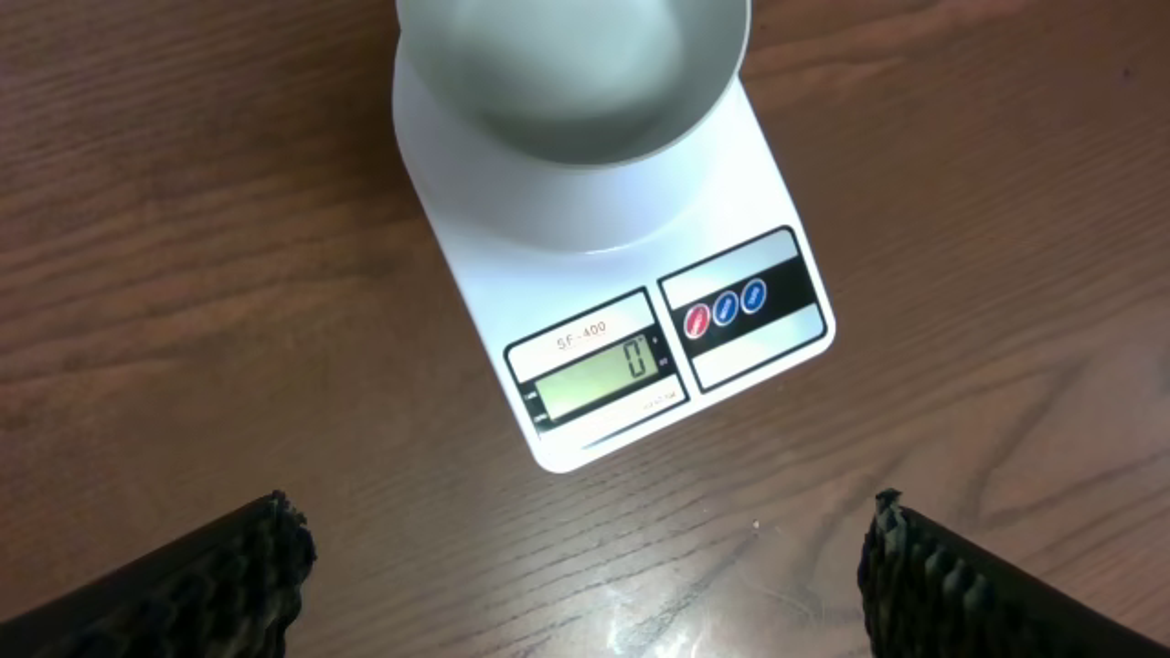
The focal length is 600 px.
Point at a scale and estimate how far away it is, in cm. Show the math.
Pixel: (604, 275)
Edges: (454, 274), (764, 140)
Size in pixels = sqrt((764 - 454)^2 + (274 - 140)^2) = 338 px
Real size: about 15.0 cm
Depth = focal length * real size / size in pixels = 600 * 15.0 / 338 = 26.6 cm
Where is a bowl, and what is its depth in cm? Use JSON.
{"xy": [571, 83], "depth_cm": 24.0}
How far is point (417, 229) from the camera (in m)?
0.269
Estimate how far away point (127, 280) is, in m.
0.253
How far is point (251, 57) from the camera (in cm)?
26.4
